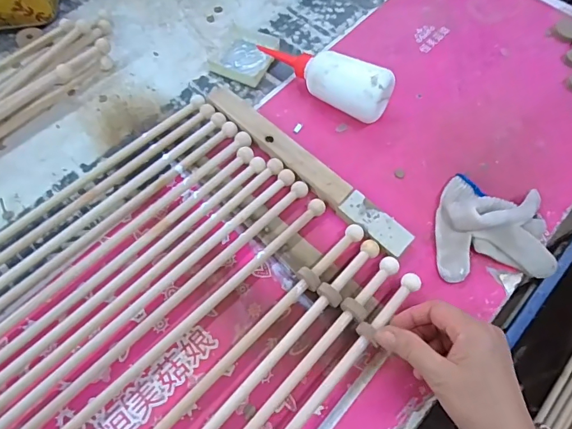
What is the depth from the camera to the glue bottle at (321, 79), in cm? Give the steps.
Opposite edges: (257, 48), (392, 93)
Actual span parallel to the image plane ≈ 17.2 cm
Span in pixels = √((392 − 257)² + (93 − 48)²) = 142 px
Focal length ≈ 420 px
Depth = focal length × actual span / span in pixels = 420 × 17.2 / 142 = 50.9 cm
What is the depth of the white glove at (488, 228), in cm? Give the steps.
Opposite edges: (434, 228), (546, 228)
Actual span parallel to the image plane ≈ 11.6 cm
Span in pixels = 546 − 434 = 112 px
Depth = focal length × actual span / span in pixels = 420 × 11.6 / 112 = 43.5 cm
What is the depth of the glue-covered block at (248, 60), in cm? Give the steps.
Opposite edges: (221, 41), (273, 61)
Actual span parallel to the image plane ≈ 7.3 cm
Span in pixels = √((273 − 221)² + (61 − 41)²) = 56 px
Depth = focal length × actual span / span in pixels = 420 × 7.3 / 56 = 54.8 cm
